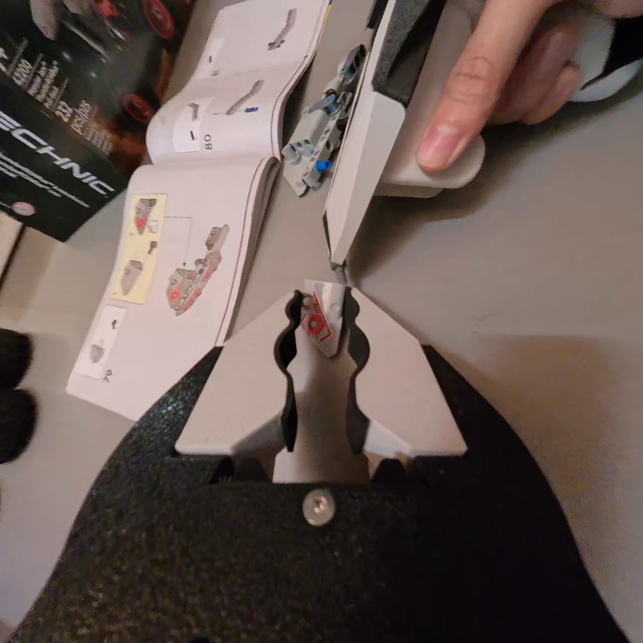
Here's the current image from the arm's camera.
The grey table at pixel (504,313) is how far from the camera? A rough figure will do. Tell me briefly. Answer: Depth: 13 centimetres.
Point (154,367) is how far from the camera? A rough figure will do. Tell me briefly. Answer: Depth: 18 centimetres.
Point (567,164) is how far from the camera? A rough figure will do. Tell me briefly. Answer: Depth: 14 centimetres.
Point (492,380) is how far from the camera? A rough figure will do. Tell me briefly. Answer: Depth: 12 centimetres.
